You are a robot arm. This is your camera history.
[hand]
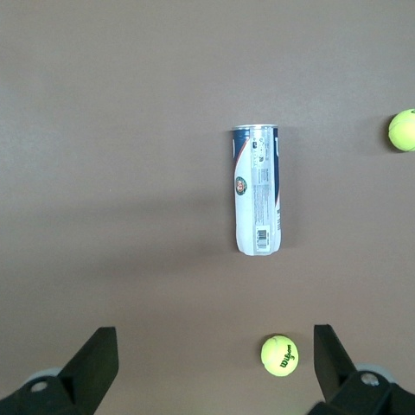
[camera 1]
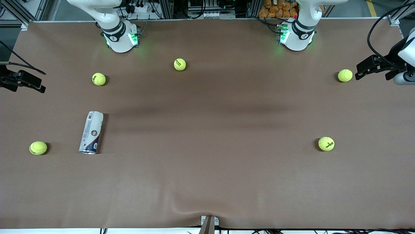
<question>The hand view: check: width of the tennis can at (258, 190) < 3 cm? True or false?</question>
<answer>False.</answer>
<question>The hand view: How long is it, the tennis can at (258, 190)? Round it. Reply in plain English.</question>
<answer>It measures roughly 21 cm.</answer>
